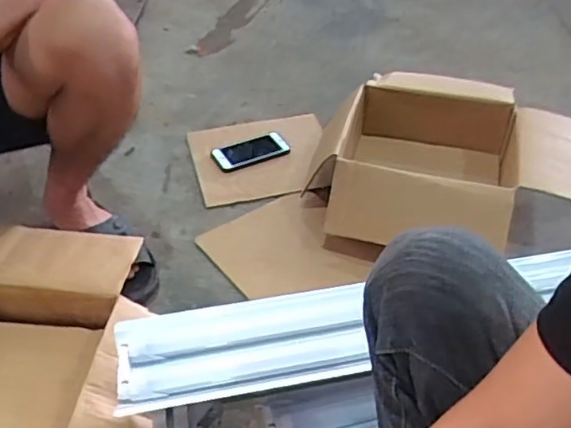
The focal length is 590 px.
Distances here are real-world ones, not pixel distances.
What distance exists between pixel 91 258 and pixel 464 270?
61.3 cm

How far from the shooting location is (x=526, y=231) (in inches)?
42.39

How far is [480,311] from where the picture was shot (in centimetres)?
44.1

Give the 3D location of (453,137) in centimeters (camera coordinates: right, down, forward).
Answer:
(35.2, -16.1, 123.0)

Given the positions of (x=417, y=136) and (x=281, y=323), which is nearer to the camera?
(x=281, y=323)

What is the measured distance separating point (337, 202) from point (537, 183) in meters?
0.346

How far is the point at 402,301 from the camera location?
0.456m

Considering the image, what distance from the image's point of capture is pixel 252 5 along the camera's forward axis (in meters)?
1.832

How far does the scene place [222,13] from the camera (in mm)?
1878

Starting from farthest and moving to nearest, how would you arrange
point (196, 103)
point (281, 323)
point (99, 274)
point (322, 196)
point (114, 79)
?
point (196, 103) > point (322, 196) > point (99, 274) > point (114, 79) > point (281, 323)

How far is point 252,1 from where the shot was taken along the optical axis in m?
1.855

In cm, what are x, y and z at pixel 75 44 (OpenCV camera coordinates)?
(-25.7, -20.8, 73.2)

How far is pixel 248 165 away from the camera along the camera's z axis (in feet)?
4.111

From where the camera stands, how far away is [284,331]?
27.18 inches

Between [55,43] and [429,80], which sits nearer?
[55,43]

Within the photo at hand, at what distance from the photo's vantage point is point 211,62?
5.298 ft

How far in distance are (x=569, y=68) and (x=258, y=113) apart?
0.812m

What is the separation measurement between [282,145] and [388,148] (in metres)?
0.231

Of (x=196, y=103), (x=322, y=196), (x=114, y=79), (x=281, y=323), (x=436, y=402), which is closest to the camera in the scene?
(x=436, y=402)

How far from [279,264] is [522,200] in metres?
0.457

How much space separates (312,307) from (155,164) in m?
0.748

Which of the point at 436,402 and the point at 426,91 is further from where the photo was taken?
the point at 426,91

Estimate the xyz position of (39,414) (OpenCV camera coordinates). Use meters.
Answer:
(-0.309, 0.251, 0.750)
